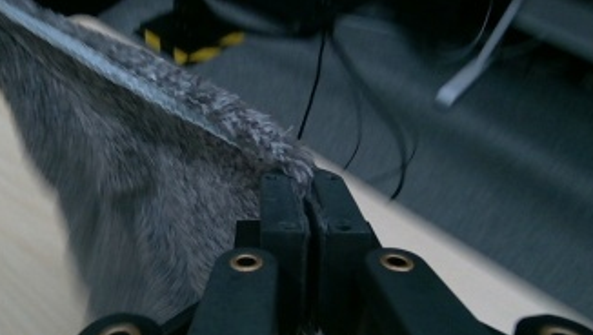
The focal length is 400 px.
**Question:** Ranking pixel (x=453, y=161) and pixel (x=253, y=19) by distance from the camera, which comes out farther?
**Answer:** I think pixel (x=253, y=19).

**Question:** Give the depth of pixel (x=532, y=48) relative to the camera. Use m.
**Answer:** Around 1.91 metres.

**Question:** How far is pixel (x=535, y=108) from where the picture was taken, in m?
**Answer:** 1.72 metres from the camera.

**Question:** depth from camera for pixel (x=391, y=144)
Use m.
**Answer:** Roughly 1.43 metres.

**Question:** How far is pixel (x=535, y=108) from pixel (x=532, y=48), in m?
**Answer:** Looks like 0.37 metres.

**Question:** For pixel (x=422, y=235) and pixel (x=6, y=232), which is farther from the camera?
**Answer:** Pixel (x=422, y=235) is the more distant one.

